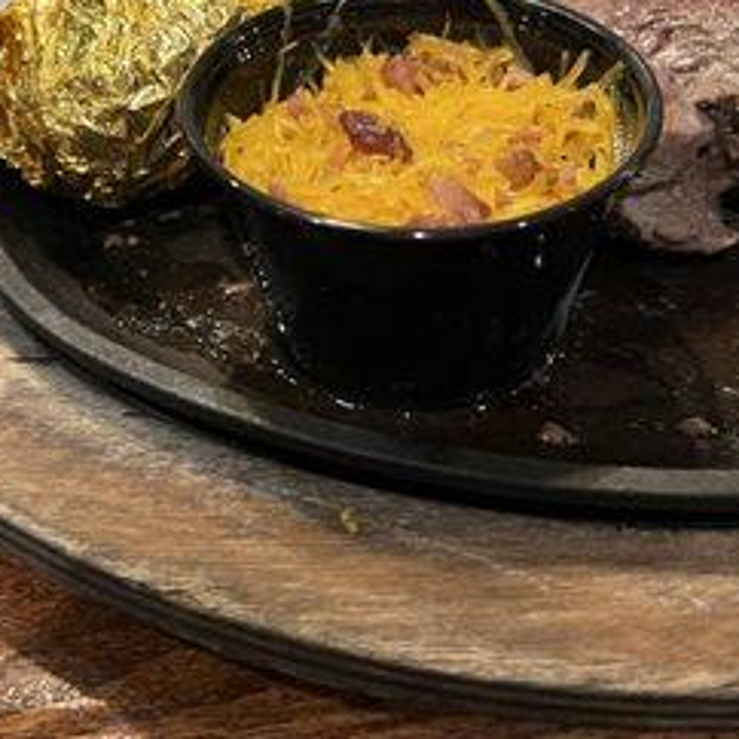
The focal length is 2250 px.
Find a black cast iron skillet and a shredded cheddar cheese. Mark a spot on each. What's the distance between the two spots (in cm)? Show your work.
Black cast iron skillet: pixel (691, 331), depth: about 39.0 cm
Shredded cheddar cheese: pixel (432, 138), depth: about 37.9 cm
Offset across the image: about 5.6 cm
Depth offset = 39.0 - 37.9 = 1.1 cm
Distance = sqrt(offset across the image^2 + depth offset^2) = sqrt(5.6^2 + 1.1^2) = 5.7 cm
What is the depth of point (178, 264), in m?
0.409
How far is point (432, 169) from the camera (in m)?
0.369
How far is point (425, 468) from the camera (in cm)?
34.7
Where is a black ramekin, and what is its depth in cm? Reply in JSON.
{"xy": [410, 273], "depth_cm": 35.4}
